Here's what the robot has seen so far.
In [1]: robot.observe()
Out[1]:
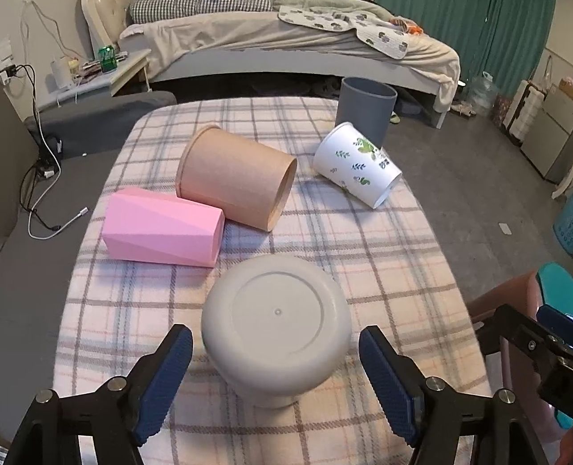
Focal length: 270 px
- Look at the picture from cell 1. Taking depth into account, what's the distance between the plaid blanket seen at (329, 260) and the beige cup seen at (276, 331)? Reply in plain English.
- Straight line: 15.4 cm.
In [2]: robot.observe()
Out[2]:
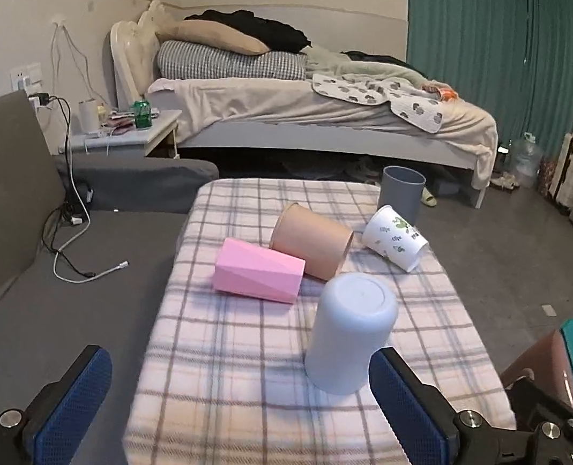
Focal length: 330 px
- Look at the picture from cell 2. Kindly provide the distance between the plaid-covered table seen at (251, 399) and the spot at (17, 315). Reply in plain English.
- I'd say 61.8 cm.
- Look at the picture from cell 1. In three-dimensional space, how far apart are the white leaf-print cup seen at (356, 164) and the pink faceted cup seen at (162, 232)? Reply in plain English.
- It's about 19.3 cm.
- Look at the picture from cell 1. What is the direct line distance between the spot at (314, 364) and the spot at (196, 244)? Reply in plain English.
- Around 14.0 cm, point to point.
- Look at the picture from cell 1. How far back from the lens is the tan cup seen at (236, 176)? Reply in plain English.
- Close to 21.6 cm.
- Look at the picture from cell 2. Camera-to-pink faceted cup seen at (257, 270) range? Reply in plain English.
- Approximately 36.2 cm.
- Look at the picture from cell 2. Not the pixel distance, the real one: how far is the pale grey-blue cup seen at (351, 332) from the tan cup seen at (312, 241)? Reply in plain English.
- roughly 16.1 cm
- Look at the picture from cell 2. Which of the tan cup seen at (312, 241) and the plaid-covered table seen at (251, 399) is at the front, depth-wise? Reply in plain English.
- Going with the plaid-covered table.
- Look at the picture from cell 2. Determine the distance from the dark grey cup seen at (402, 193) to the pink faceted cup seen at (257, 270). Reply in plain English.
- It comes to 26.6 cm.
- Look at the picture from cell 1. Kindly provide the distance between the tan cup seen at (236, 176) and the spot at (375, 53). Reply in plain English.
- Just about 146.7 cm.
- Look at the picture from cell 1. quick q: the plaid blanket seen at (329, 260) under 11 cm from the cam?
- No.
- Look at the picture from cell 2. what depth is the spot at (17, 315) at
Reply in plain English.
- It's roughly 53.6 cm from the lens.
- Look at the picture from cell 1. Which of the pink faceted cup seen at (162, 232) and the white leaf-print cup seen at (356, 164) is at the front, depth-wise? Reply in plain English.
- The pink faceted cup.
